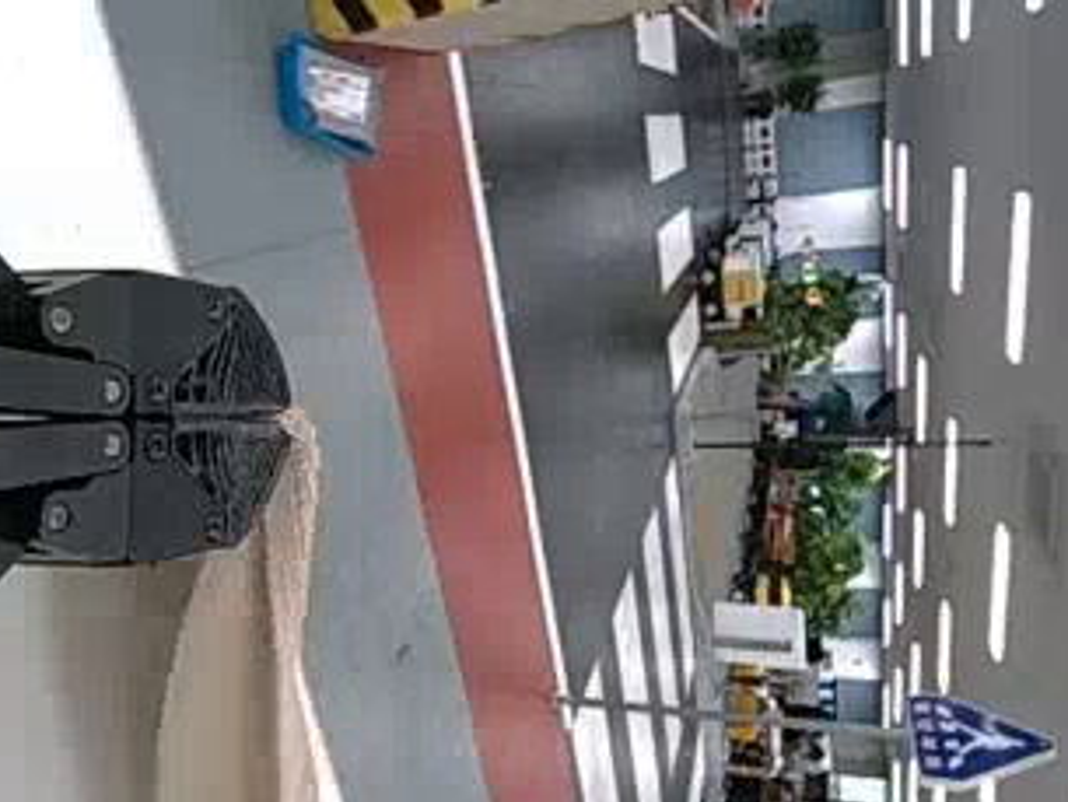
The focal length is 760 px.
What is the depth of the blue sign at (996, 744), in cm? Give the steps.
True size ≈ 50.4 cm
Edges: (915, 744), (1052, 744)
Apparent size = 1052 - 915 = 137 px
Distance from the camera = focal length × true size / apparent size = 760 × 50.4 / 137 = 279.6 cm
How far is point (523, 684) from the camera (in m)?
3.181
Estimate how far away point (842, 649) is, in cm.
1109.6
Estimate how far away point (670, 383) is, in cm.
661.7
